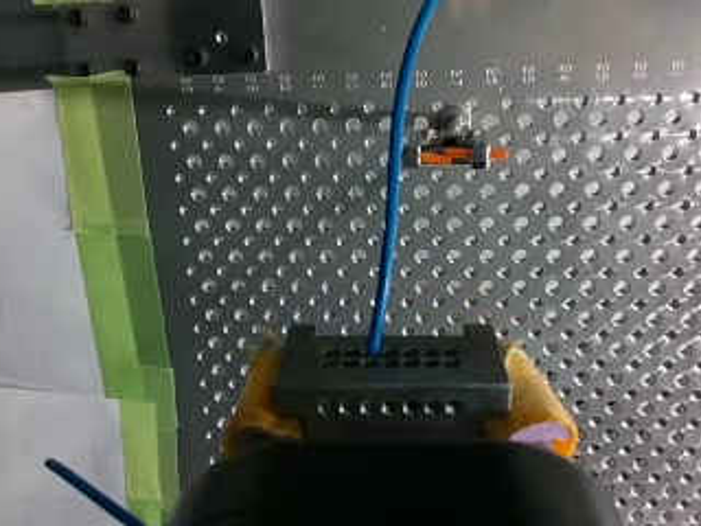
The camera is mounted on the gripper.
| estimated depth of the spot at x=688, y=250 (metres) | 0.382 |
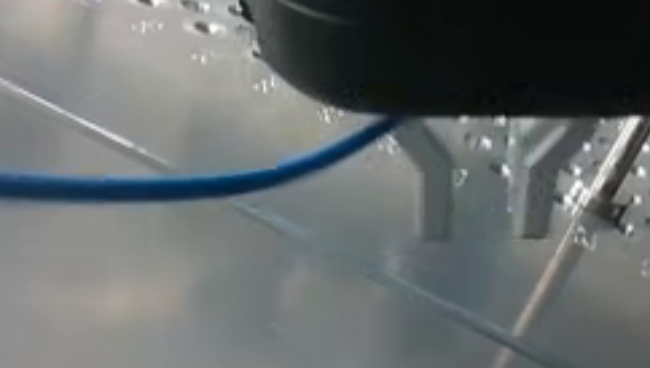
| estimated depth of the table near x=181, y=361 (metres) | 0.148 |
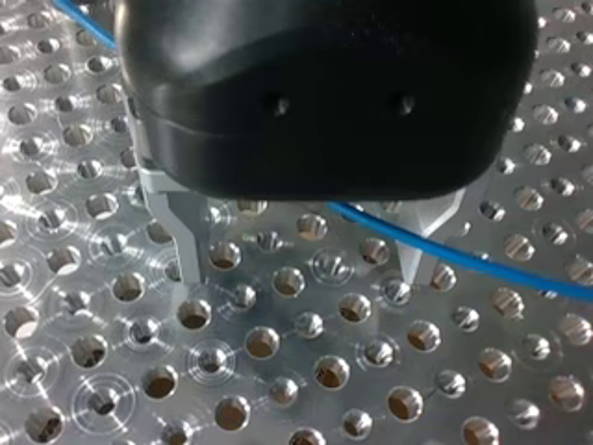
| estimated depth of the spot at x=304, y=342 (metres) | 0.152 |
